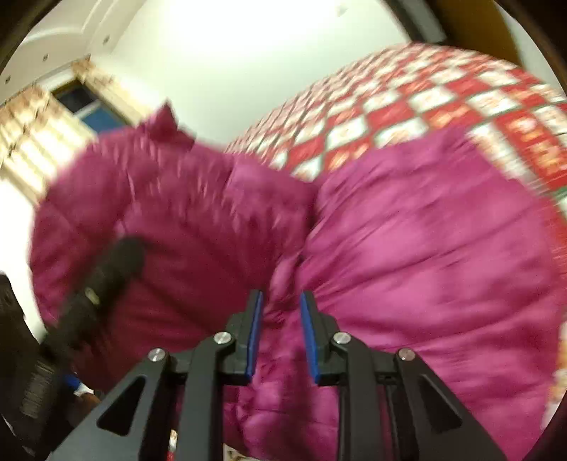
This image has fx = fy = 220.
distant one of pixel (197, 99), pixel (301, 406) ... Pixel (197, 99)
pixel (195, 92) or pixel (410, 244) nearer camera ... Pixel (410, 244)
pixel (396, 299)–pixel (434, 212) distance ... 0.074 metres
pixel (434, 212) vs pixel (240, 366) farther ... Pixel (434, 212)
